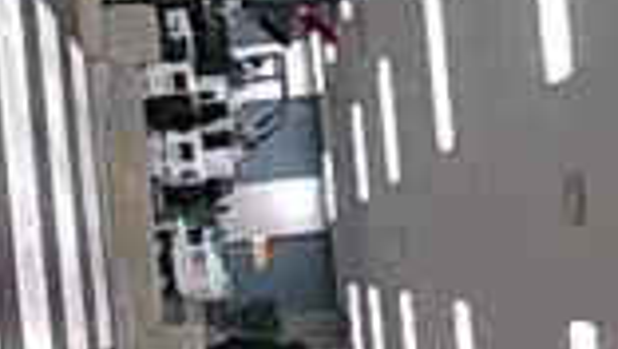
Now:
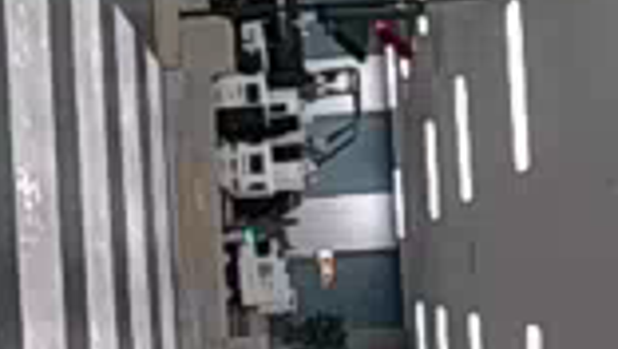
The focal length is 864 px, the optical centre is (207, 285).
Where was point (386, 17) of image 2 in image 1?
[309, 2]
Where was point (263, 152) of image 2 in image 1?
[192, 140]
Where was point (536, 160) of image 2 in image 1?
[460, 140]
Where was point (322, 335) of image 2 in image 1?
[258, 320]
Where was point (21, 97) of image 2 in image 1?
out of view
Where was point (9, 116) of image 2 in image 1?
out of view
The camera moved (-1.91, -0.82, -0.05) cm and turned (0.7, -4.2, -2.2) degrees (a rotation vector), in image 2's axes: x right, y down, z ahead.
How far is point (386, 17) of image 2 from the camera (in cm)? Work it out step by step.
In image 1: (309, 2)
Lens distortion: small
With the camera's turn undone = (309, 2) rotated by (-0.7, 4.2, 2.2) degrees = (384, 16)
Disparity in x = 384 - 386 = -2 px, too small to triangulate
Depth by eye ≈ 649.9 cm
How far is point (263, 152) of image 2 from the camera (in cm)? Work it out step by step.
In image 1: (192, 140)
Lens distortion: small
With the camera's turn undone = (192, 140) rotated by (-0.7, 4.2, 2.2) degrees = (261, 151)
Disparity in x = 261 - 263 = -2 px, too small to triangulate
Depth by eye ≈ 947.2 cm
